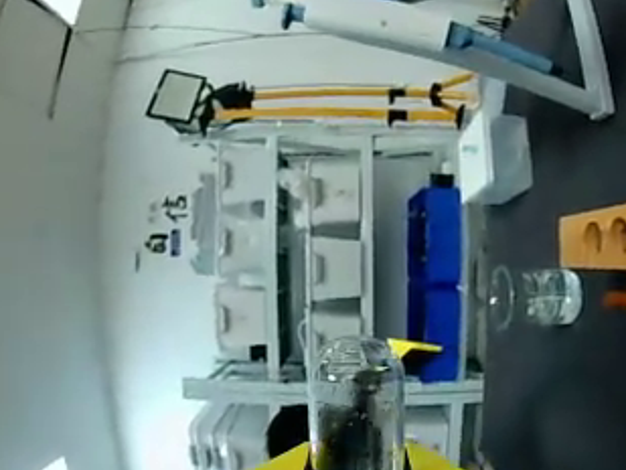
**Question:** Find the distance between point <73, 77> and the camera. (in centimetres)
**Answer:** The camera is 219.1 centimetres from point <73, 77>.

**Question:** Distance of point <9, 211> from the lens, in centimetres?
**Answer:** Somewhere near 173.6 centimetres.

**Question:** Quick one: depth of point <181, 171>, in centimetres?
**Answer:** Point <181, 171> sits about 252.0 centimetres away.

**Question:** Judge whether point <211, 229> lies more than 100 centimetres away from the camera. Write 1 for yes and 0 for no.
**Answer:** 1

